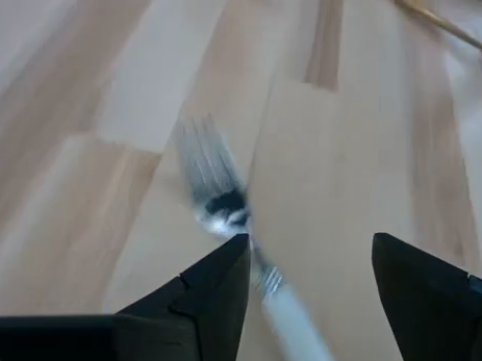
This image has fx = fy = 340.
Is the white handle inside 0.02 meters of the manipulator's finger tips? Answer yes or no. No
